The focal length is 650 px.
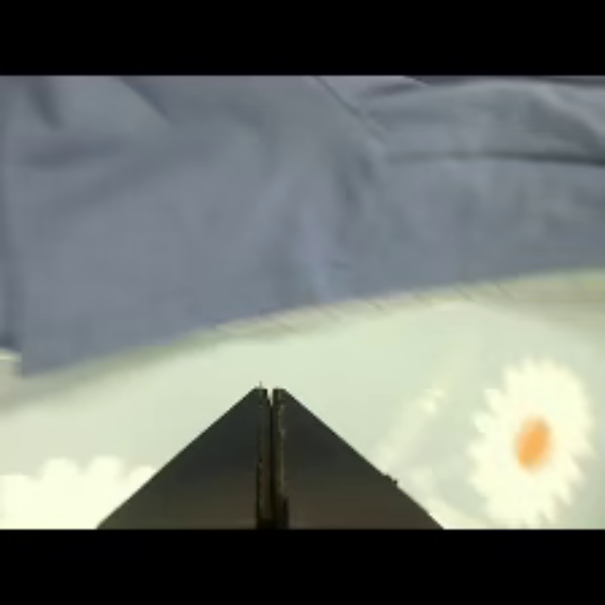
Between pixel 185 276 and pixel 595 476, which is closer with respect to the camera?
pixel 185 276

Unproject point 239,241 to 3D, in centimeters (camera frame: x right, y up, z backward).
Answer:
(-2.2, 3.6, -33.2)

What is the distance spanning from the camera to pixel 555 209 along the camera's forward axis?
1.477 ft

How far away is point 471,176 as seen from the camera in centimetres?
40.8

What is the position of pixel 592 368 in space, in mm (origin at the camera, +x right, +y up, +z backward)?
(233, -42, -486)

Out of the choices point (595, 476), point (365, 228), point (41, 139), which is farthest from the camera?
point (595, 476)

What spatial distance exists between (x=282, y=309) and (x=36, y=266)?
127 mm

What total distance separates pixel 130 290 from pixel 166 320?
23 mm

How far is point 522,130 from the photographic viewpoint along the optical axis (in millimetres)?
427

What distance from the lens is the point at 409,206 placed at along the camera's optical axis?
0.385 m

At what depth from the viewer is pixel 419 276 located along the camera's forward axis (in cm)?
39.5

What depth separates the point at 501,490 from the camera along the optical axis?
44.6 cm

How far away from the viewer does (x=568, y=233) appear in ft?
1.508

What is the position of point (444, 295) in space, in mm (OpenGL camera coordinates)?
(102, 11, -406)

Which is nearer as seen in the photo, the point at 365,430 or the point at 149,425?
the point at 149,425

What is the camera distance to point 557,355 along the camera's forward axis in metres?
0.465

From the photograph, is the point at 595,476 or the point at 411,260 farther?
the point at 595,476

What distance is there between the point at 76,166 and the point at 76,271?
47 mm

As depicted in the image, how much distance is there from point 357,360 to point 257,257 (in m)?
0.088

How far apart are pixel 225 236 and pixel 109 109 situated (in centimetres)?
8.1

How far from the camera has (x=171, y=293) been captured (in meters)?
0.317

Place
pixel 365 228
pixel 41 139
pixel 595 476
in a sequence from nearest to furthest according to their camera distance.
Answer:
pixel 41 139
pixel 365 228
pixel 595 476

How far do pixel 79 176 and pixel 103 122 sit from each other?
0.089ft
